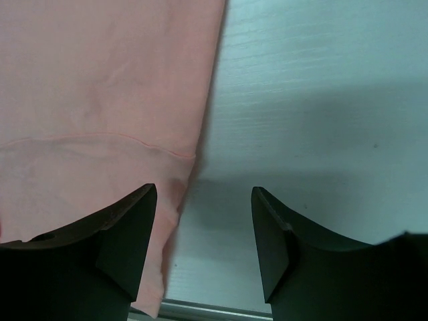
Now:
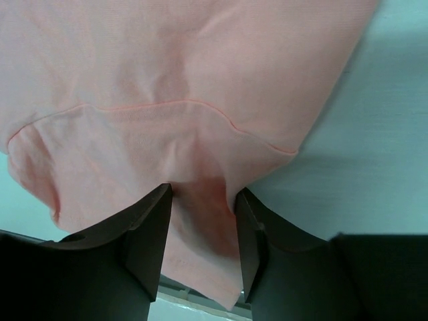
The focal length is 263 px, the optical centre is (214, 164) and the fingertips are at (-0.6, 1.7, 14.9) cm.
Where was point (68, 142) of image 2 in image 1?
[6, 172]
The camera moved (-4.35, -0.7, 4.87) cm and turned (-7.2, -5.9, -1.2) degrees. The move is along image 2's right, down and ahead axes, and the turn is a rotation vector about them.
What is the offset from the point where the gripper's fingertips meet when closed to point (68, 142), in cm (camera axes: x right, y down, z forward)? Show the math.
Same point in image 1: (6, 172)
Lens distortion: too large to triangulate
Estimated depth: about 18.1 cm
Right of the camera = (x - centre x) * depth / focal length = (68 - 214) * 18.1 / 263 = -10.0 cm
Down from the camera = (y - centre y) * depth / focal length = (142 - 164) * 18.1 / 263 = -1.5 cm
From the fingertips = (right, down, depth) - fingertips = (-10.0, -1.5, 18.1) - (-0.6, 1.7, 14.9) = (-9.4, -3.2, 3.2) cm
Is that point where the fingertips would close? no
